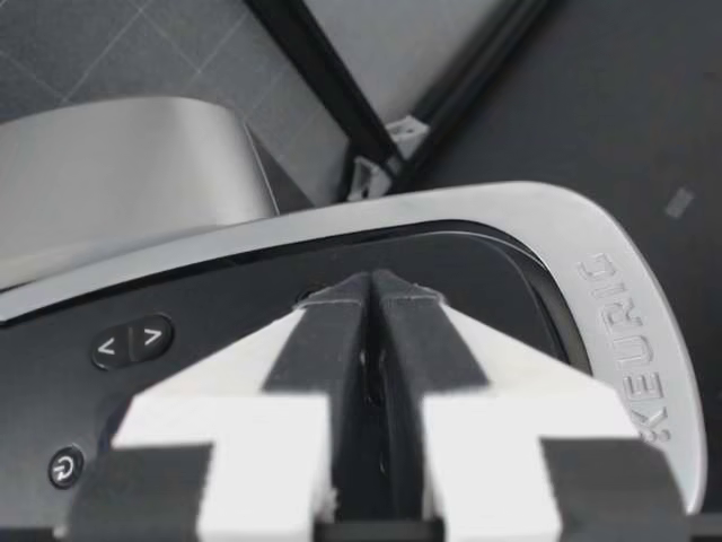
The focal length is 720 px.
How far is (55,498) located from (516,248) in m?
0.123

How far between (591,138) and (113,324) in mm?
365

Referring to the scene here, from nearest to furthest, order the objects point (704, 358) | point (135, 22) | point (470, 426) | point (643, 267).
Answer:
point (470, 426)
point (643, 267)
point (135, 22)
point (704, 358)

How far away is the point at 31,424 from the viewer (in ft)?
0.577

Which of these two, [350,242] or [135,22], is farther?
[135,22]

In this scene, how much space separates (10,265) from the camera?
0.656 feet

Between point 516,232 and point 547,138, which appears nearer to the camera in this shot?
point 516,232

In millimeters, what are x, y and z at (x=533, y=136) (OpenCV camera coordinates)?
(100, -88, 482)

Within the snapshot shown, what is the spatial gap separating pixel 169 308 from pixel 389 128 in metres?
0.337

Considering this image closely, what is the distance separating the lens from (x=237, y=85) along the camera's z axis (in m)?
0.379

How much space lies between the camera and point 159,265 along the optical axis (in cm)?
18.3

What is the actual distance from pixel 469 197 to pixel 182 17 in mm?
215

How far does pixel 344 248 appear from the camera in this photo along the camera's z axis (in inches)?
6.85

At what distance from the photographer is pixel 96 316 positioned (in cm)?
18.0

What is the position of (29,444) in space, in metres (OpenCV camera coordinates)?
(-0.086, 0.043, 0.174)

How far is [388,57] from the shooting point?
0.461 m

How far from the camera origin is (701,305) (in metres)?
0.422

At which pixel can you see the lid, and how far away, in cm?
(484, 236), 17.1 cm
